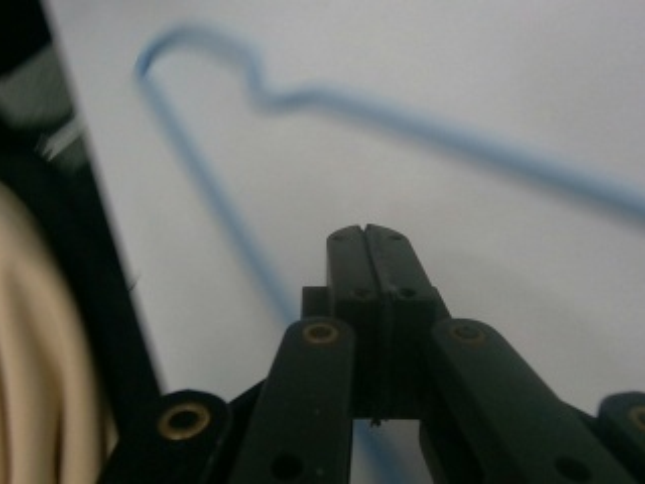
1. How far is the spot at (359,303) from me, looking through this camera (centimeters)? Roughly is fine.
8
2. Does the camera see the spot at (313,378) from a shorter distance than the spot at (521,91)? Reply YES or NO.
YES.
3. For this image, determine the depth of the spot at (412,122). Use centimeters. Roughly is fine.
16
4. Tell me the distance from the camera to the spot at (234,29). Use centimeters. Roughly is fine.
20
